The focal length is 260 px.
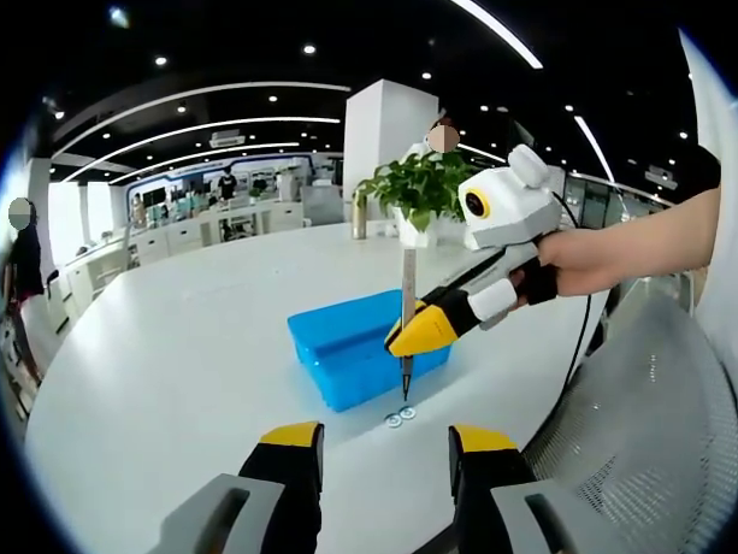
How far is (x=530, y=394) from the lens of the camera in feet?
0.73

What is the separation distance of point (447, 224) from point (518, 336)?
3.407 feet

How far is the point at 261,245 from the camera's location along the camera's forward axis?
2.887ft

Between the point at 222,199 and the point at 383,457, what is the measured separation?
5239 mm

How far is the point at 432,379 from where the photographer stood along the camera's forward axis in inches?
10.35

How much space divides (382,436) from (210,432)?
0.17 meters

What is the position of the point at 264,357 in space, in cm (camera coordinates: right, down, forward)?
(-13.8, 10.1, 30.0)

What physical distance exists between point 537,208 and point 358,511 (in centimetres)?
26.4

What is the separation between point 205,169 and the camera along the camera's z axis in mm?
4009

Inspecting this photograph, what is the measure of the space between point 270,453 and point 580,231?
0.25 m

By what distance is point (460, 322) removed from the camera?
0.545ft

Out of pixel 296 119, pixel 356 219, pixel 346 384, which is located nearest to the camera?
pixel 346 384

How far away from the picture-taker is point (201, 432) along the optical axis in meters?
0.18

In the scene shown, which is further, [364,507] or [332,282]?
[332,282]

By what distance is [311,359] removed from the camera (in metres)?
0.23

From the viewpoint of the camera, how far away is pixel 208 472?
0.14m

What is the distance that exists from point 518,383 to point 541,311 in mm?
238

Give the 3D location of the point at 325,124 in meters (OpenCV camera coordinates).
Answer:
(-0.903, -3.020, 4.323)

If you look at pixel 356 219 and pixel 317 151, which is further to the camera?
pixel 317 151

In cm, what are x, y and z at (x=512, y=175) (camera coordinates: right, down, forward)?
(11.3, -8.6, 17.1)

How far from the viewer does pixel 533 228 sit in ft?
0.52

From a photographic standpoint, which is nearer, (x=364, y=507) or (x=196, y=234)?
(x=364, y=507)

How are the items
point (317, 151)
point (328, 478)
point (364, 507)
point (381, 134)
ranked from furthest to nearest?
1. point (317, 151)
2. point (381, 134)
3. point (328, 478)
4. point (364, 507)
